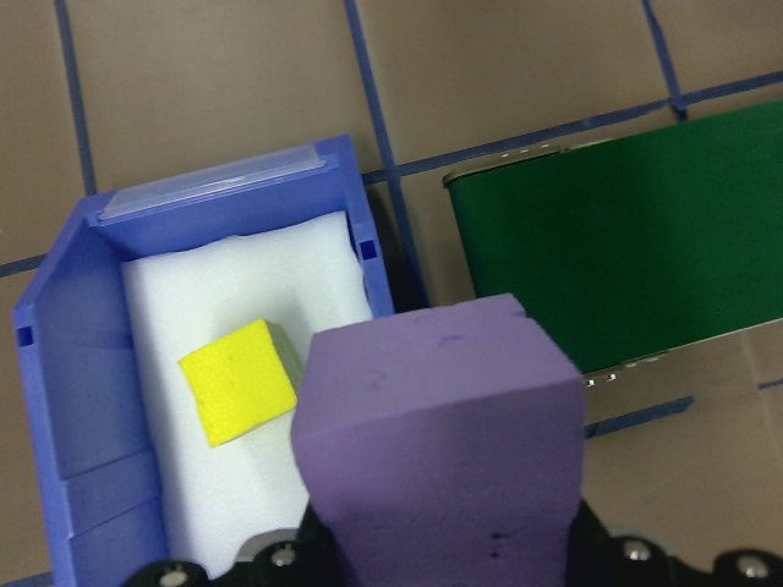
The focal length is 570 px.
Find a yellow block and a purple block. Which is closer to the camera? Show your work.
Yellow block: at (240, 379), depth ~ 34.4 cm
Purple block: at (438, 433), depth ~ 11.0 cm
Depths: 11.0 < 34.4
Closer to the camera: purple block
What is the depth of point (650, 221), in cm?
36.9
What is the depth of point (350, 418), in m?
0.110
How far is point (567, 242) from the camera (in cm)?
37.0
